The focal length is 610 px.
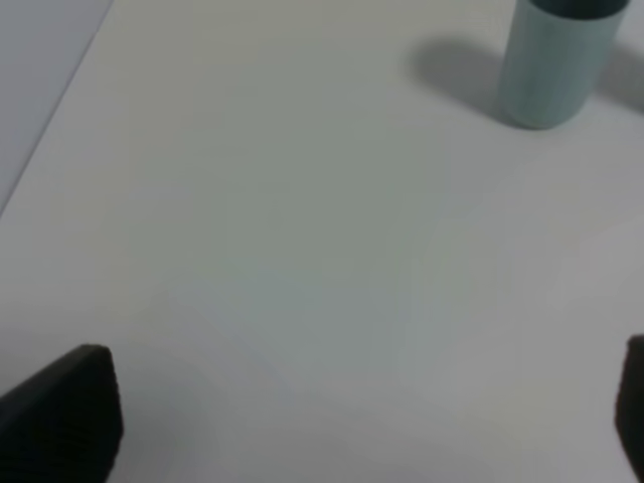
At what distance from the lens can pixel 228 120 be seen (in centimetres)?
46.5

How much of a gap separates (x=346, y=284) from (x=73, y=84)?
290mm

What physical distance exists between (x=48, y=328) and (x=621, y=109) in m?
0.419

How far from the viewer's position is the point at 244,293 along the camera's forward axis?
1.258 ft

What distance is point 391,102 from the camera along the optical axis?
463mm

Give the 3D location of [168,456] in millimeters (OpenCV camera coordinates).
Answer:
(-88, 117, 340)

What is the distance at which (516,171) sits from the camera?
0.418 meters

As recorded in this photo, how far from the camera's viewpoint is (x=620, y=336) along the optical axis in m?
0.350

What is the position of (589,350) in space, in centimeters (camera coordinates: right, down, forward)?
(14.7, 5.9, 34.7)

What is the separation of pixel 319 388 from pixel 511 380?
10.7 cm

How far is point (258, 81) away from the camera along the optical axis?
1.593ft

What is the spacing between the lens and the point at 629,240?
1.256 feet

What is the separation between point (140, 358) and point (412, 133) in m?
0.241

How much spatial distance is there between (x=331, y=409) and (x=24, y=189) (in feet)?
0.921

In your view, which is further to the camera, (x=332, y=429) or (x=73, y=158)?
(x=73, y=158)

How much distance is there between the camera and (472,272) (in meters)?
0.380

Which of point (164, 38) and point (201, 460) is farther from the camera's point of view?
point (164, 38)

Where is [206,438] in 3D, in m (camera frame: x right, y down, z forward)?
(-0.067, 0.107, 0.342)

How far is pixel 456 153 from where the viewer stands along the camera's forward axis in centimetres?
43.1

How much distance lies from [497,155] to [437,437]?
0.664 ft
